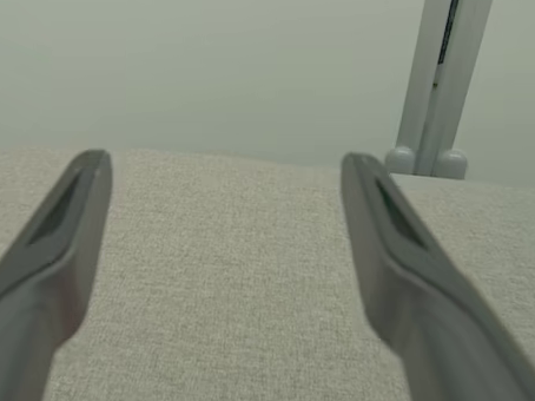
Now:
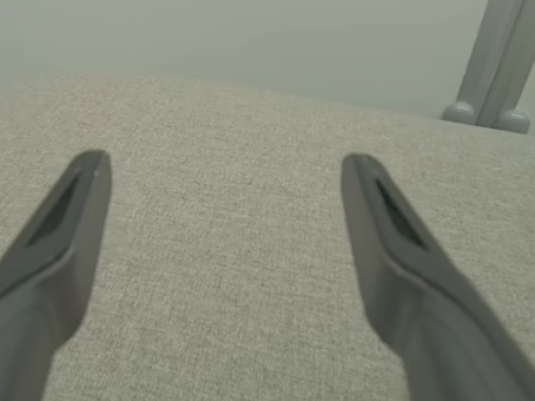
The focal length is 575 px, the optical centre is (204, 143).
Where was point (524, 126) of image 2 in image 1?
[462, 167]
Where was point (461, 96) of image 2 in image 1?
[400, 139]
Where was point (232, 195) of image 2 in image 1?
[169, 268]
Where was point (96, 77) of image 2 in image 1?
[36, 154]
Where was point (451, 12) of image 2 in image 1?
[381, 62]
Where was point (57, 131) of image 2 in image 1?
out of view
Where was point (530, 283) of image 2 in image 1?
hidden
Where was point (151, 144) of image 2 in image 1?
hidden
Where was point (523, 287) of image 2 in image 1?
hidden
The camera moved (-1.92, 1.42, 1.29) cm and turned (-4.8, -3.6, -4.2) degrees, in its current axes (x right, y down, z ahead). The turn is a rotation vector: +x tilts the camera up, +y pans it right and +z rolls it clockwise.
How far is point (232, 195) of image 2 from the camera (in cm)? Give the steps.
Same point in image 1: (169, 268)
Lens distortion: small
Without the rotation = (169, 268) rotated by (4.8, 3.6, 4.2) degrees = (198, 217)
Disparity in x = 198 - 232 = -34 px
Pixels from centre = 198 - 204 = -6 px
Depth = (focal length · move right - pixels from centre · move ahead) / disparity = (575 · (-1.92) - (-6) · 1.29) / (-34) = (-1104 - (-7.74)) / (-34) = -1096.26 / (-34) = 32.2 cm
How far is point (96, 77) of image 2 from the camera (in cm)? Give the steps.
Same point in image 1: (36, 154)
Lens distortion: small
Without the rotation = (36, 154) rotated by (4.8, 3.6, 4.2) degrees = (76, 95)
Disparity in x = 76 - 96 = -20 px
Pixels from centre = 76 - 204 = -128 px
Depth = (focal length · move right - pixels from centre · move ahead) / disparity = (575 · (-1.92) - (-128) · 1.29) / (-20) = (-1104 - (-165.12)) / (-20) = -938.88 / (-20) = 46.9 cm
